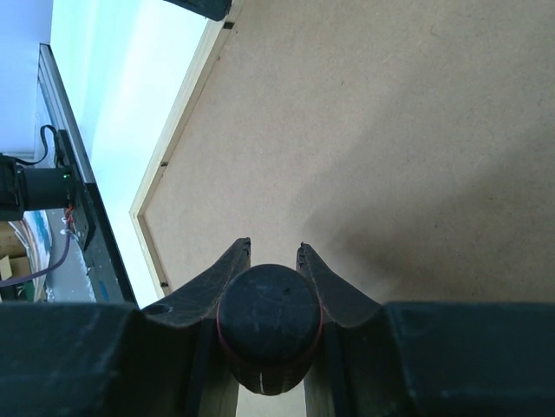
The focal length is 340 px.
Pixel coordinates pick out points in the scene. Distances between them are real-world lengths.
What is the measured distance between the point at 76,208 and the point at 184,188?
1.090 ft

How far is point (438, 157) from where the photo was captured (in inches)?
4.54

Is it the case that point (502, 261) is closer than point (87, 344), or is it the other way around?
point (87, 344)

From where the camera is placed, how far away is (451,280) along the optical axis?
0.382 feet

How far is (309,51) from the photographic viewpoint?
152 millimetres

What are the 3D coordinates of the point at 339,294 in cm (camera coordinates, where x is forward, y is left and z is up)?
(8.7, -1.6, -2.2)

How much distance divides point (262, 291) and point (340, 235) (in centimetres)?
7.6

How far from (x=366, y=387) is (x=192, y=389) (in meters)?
0.032

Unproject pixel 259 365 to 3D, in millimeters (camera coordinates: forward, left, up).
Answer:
(72, 4, -33)

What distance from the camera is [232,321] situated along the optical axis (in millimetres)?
74

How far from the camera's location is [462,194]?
0.111 meters

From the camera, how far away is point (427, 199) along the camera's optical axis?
0.120m

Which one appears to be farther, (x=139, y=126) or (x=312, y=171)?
(x=139, y=126)

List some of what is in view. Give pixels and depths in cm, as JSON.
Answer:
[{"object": "black stick", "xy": [269, 327], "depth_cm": 7.4}]

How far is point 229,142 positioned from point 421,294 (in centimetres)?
13.5

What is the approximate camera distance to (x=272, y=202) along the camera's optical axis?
181 millimetres

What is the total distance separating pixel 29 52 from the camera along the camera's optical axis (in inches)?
24.98

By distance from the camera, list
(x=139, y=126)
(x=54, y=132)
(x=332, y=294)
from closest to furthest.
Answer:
(x=332, y=294)
(x=139, y=126)
(x=54, y=132)
